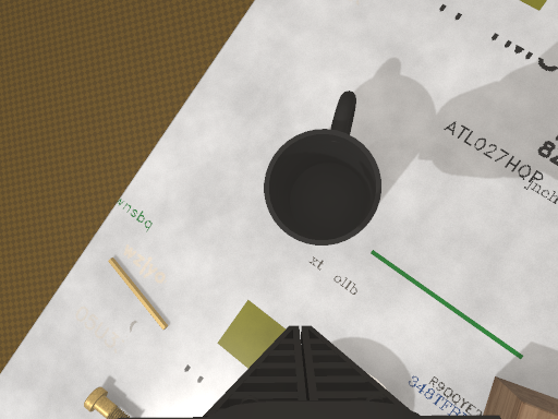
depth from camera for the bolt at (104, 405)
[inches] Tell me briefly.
The camera sees the bolt at (104, 405) at a depth of 12.4 in.
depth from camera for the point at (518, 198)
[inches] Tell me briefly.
The camera sees the point at (518, 198) at a depth of 11.2 in.
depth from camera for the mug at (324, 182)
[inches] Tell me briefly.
The camera sees the mug at (324, 182) at a depth of 12.0 in.
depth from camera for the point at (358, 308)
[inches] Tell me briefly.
The camera sees the point at (358, 308) at a depth of 11.8 in.
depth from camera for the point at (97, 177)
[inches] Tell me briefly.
The camera sees the point at (97, 177) at a depth of 44.1 in.
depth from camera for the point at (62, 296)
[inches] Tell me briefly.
The camera sees the point at (62, 296) at a depth of 13.5 in.
